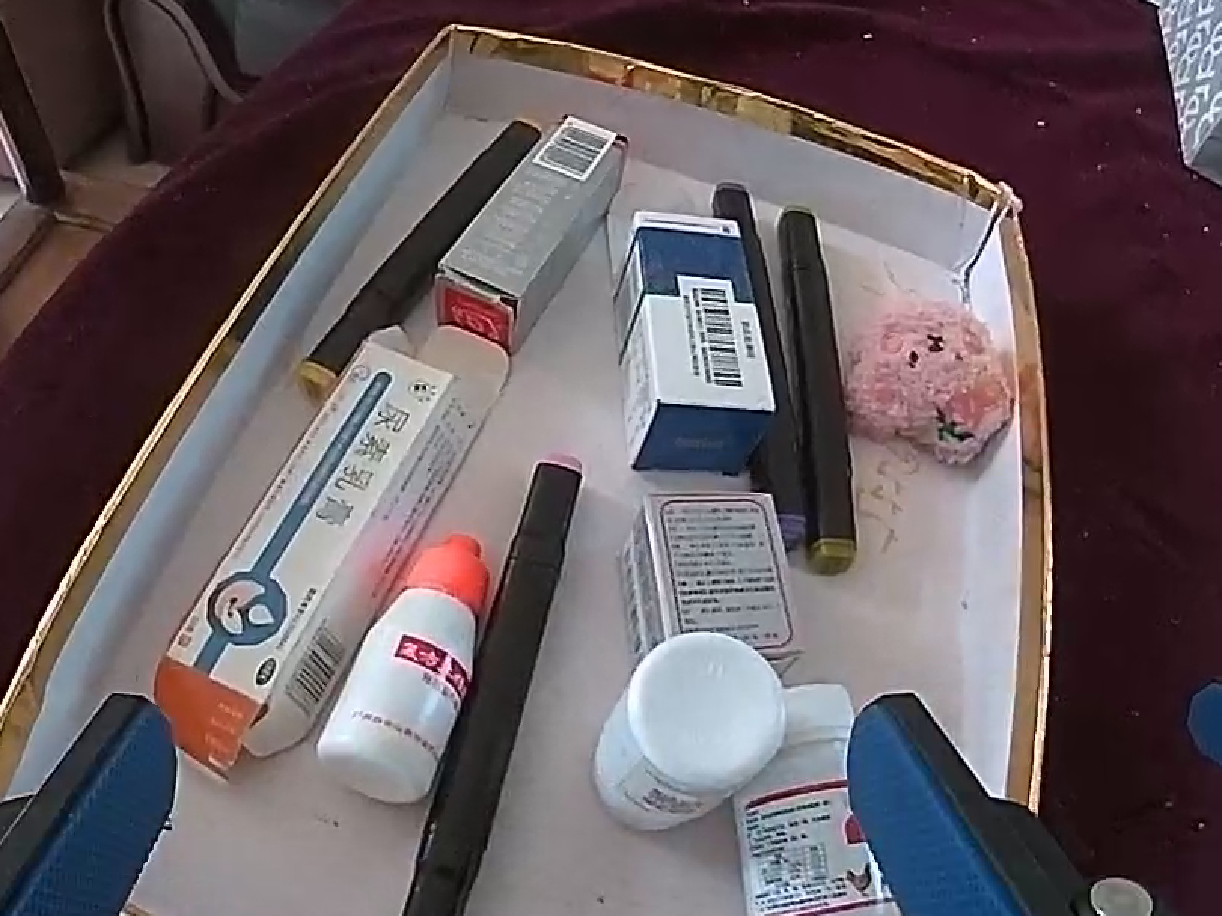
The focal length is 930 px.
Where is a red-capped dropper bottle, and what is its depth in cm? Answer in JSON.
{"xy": [416, 669], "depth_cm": 20.0}
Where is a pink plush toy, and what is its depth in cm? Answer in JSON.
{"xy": [931, 383], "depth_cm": 25.4}
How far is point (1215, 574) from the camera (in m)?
0.259
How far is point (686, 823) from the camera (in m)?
0.207
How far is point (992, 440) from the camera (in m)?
0.260
